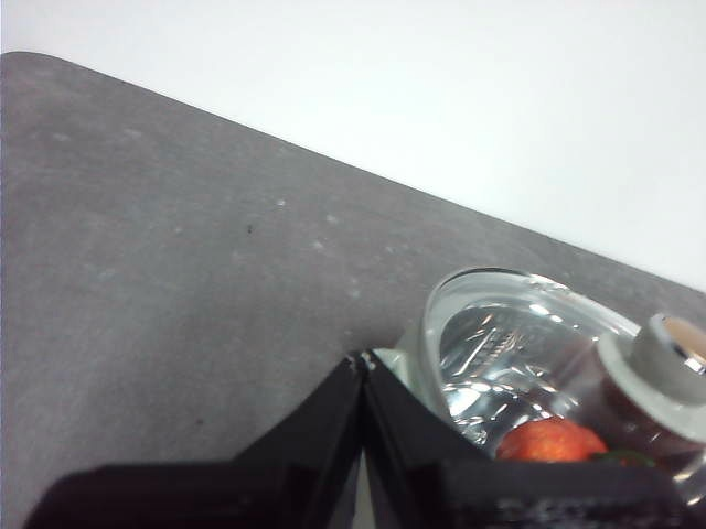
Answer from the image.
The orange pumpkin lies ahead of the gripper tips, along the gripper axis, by 4.5 inches.
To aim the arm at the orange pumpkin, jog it 4.1 inches right and 4.7 inches down.
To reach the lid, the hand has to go right.
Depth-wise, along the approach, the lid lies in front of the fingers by 7.8 inches.
